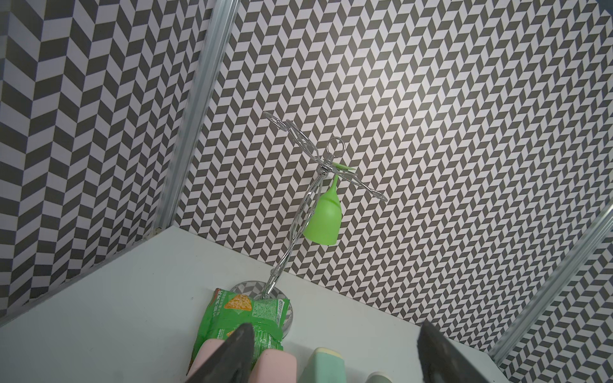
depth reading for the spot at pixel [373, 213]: 606 millimeters
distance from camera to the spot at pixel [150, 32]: 320 millimeters
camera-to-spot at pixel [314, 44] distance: 460 millimeters
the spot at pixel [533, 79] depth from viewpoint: 519 millimeters
